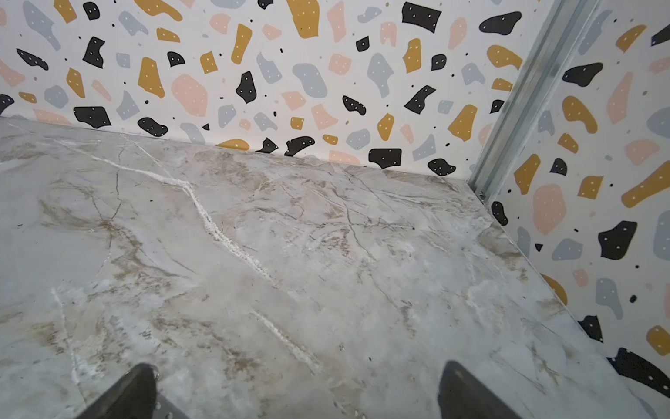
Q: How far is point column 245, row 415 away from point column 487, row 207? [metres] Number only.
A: 0.484
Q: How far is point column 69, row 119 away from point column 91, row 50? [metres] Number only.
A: 0.126
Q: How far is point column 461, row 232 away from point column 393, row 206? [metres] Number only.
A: 0.085
